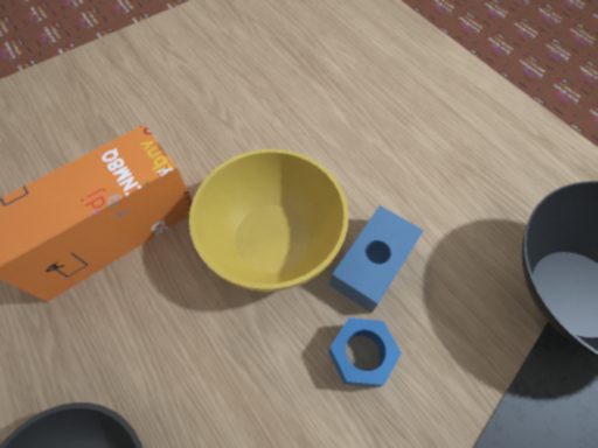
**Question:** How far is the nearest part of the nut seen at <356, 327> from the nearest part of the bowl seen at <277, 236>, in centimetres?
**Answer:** approximately 3.4 cm

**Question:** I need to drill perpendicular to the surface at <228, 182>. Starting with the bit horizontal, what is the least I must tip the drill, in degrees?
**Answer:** approximately 20 degrees

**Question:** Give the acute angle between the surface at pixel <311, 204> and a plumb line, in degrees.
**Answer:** approximately 40 degrees

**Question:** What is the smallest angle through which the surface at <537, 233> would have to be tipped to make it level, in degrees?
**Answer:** approximately 58 degrees

